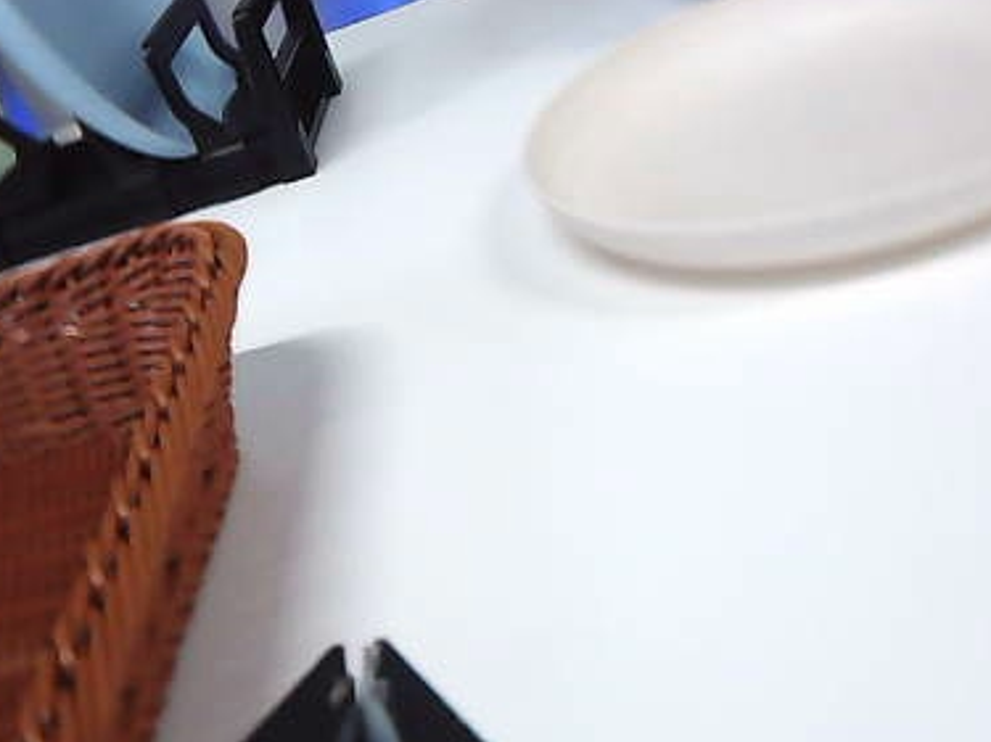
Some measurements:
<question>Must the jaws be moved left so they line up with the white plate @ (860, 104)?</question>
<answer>no</answer>
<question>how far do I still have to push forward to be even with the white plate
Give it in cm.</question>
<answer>31.4 centimeters</answer>
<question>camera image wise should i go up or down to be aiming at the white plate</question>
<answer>up</answer>
